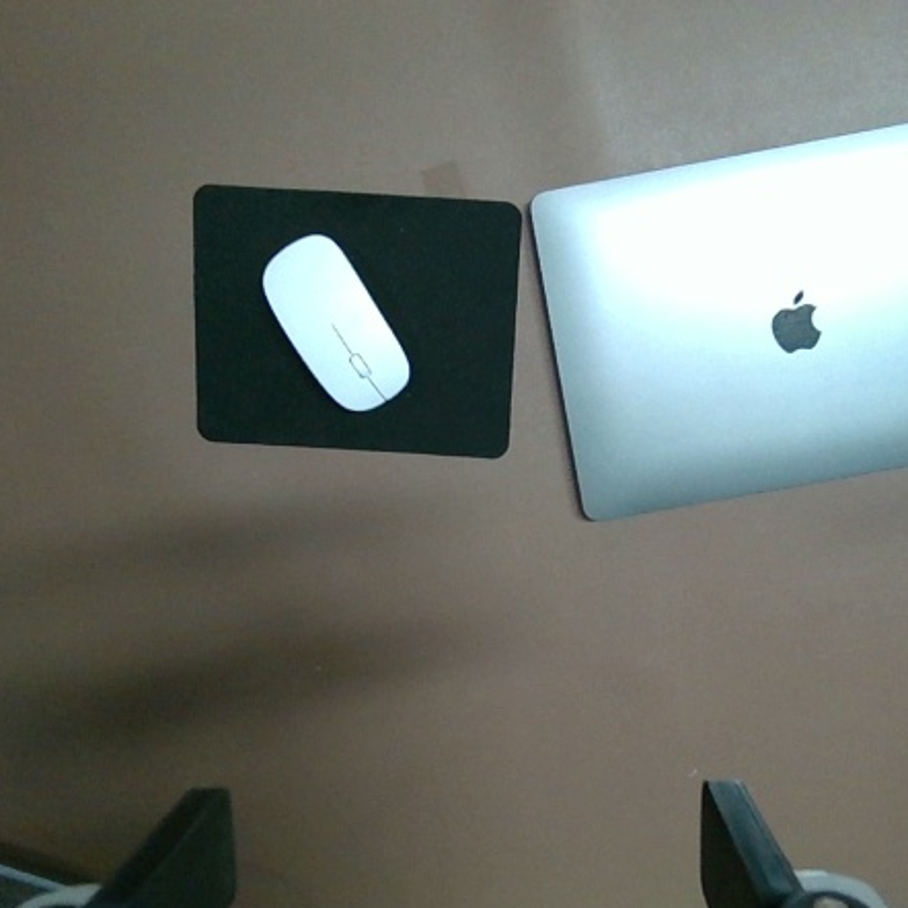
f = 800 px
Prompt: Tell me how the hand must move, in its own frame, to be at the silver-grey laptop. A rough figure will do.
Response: right: 19 centimetres; up: 15 centimetres; forward: 35 centimetres

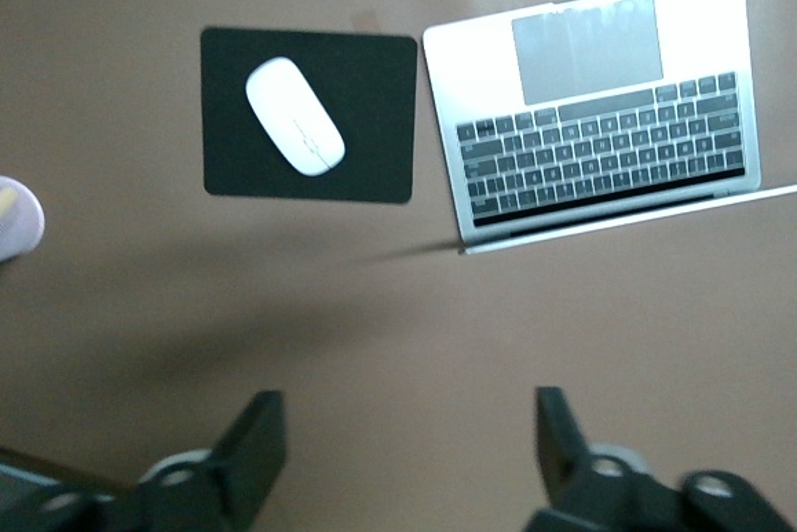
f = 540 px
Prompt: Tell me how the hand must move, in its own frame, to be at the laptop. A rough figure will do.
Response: right: 16 centimetres; up: 13 centimetres; forward: 36 centimetres

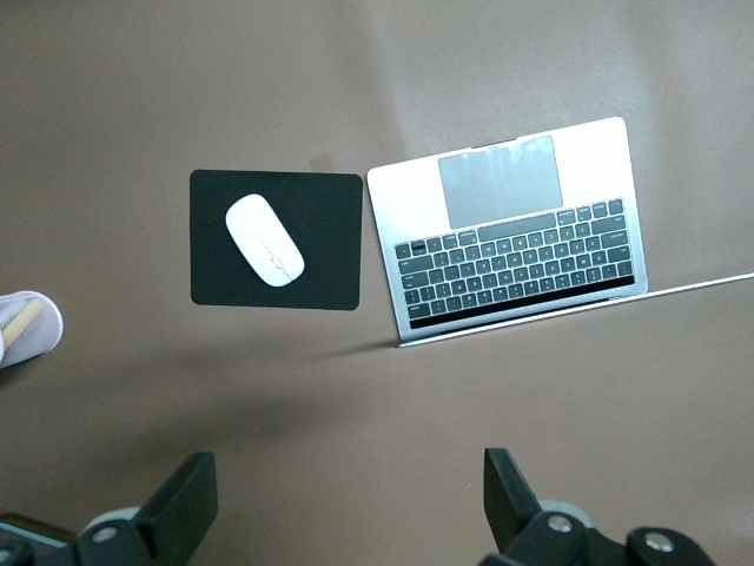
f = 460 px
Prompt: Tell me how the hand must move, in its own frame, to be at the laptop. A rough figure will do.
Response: right: 17 centimetres; up: 10 centimetres; forward: 38 centimetres

